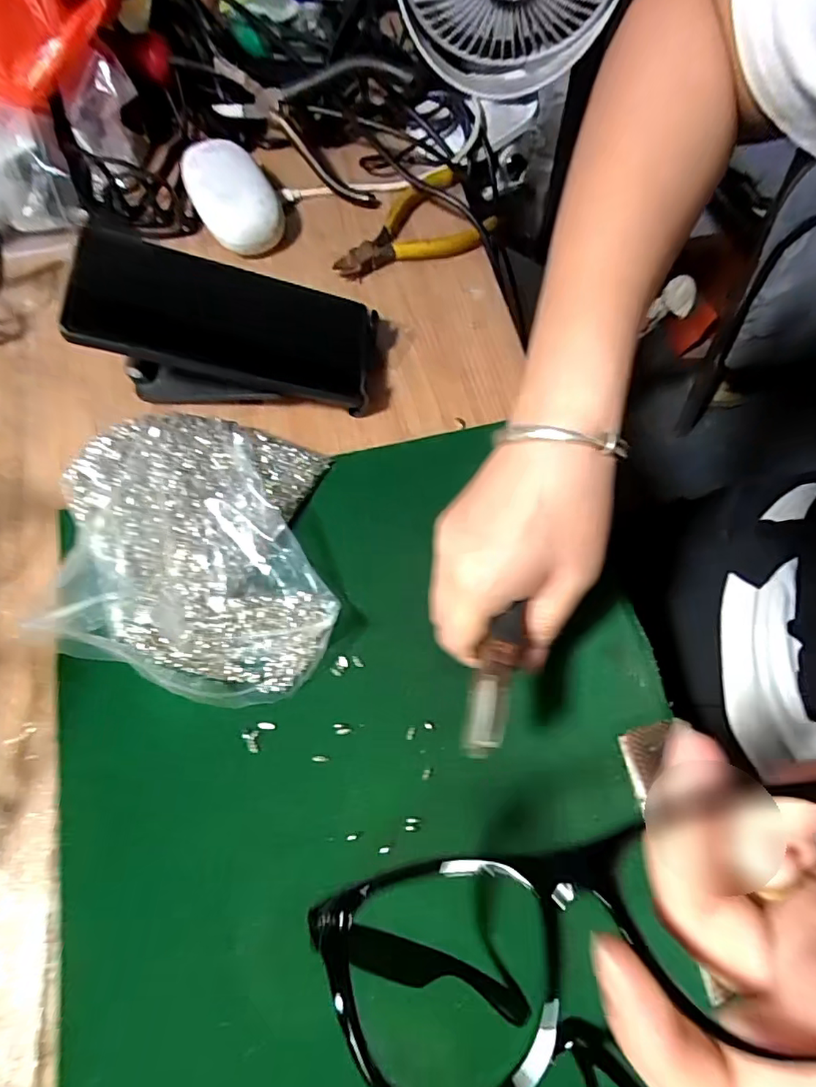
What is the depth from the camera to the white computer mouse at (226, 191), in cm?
39.0
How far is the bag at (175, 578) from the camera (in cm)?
30.0
